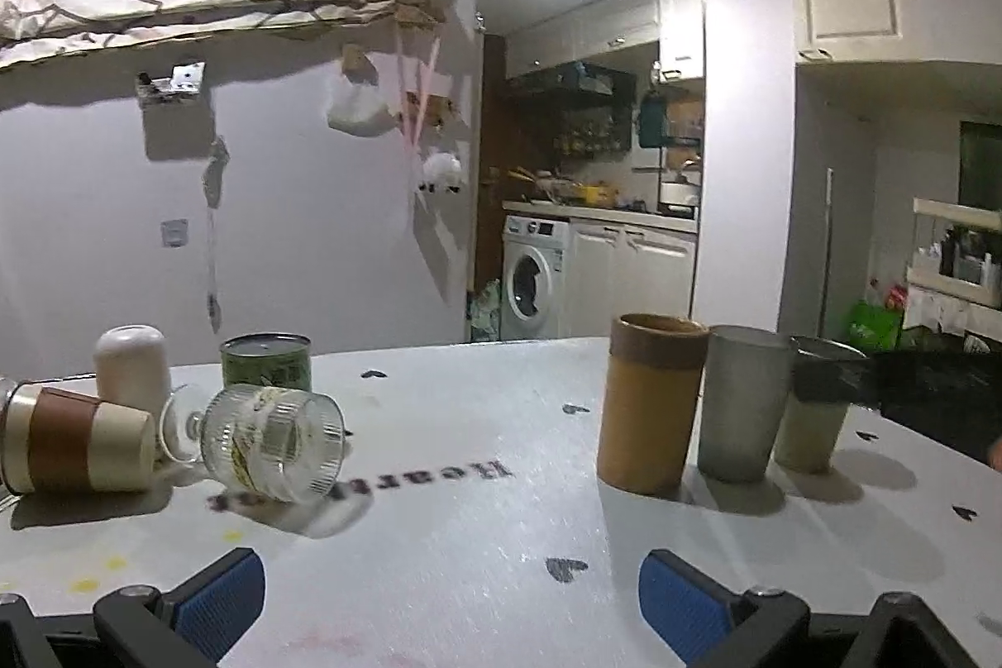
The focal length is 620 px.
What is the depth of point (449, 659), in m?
0.270
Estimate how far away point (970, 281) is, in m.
1.209
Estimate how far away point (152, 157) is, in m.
1.076
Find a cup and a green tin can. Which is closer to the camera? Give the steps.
Cup: at (657, 355), depth ≈ 39.6 cm
Green tin can: at (267, 359), depth ≈ 44.5 cm
Compare the depths: 39.6 < 44.5
Answer: cup
